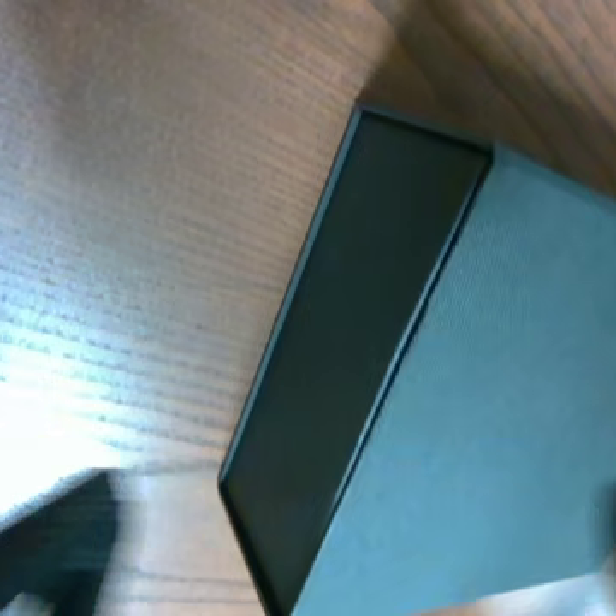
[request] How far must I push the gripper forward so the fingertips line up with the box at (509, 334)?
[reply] 0.089 meters
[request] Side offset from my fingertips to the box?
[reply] Right 0.045 meters
